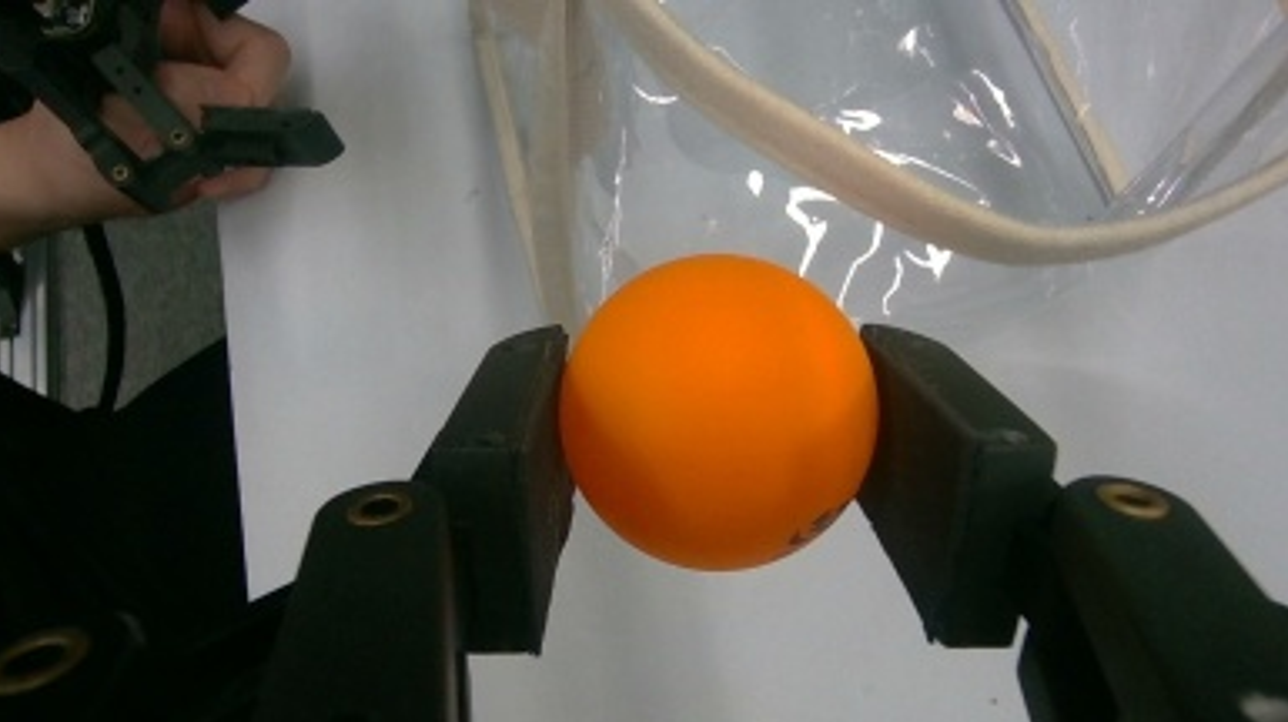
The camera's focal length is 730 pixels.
From the camera's point of view, is the orange ball at (717, 399) or the bag at (904, 145) farther away?
1) the orange ball 2) the bag
2) the bag
The orange ball at (717, 399) — how wide is it in reality?
1) 4.2 cm 2) 9.3 cm 3) 6.2 cm
1) 4.2 cm
what's the real distance the orange ball at (717, 399) to the bag at (904, 145)
1) 27.8 cm 2) 44.3 cm
1) 27.8 cm
